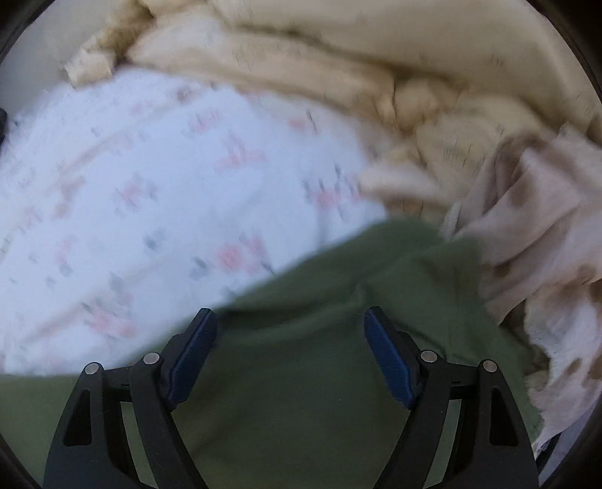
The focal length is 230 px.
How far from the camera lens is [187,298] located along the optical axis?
11.6cm

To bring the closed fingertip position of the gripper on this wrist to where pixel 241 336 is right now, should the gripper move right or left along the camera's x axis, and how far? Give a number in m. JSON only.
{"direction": "left", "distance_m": 0.027}

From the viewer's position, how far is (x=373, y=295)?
12.1 centimetres

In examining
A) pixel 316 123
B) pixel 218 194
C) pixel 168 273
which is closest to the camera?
pixel 168 273

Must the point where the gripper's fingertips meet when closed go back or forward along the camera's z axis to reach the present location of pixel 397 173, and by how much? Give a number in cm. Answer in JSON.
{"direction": "forward", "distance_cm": 2.4}

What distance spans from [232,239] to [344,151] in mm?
111

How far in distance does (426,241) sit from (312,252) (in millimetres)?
76

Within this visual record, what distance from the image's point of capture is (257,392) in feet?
0.33

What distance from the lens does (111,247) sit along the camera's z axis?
0.13 m

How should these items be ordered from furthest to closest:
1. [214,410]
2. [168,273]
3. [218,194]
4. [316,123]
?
[316,123] → [218,194] → [168,273] → [214,410]

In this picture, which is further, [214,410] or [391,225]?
[391,225]

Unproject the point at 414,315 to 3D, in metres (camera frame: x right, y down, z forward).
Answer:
(0.070, 0.037, 0.114)

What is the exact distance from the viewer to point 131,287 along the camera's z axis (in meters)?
0.12

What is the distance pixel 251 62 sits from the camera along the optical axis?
195 millimetres

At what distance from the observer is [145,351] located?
0.330ft

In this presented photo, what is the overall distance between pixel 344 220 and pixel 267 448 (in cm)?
14.0

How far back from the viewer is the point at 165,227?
134 millimetres

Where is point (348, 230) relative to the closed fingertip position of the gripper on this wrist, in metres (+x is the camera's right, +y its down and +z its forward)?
(0.034, -0.049, 0.010)

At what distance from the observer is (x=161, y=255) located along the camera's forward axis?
125mm

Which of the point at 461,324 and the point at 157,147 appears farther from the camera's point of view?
the point at 157,147

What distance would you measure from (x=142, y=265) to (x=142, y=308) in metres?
0.03

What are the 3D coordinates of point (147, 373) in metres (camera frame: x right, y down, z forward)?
(-0.049, 0.042, 0.060)

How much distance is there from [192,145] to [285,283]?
0.14m

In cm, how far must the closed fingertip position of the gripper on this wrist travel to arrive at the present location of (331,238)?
4.9

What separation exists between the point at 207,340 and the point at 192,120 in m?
0.20

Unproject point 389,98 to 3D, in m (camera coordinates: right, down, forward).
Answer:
(0.100, -0.153, 0.183)

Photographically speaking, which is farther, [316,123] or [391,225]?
[316,123]
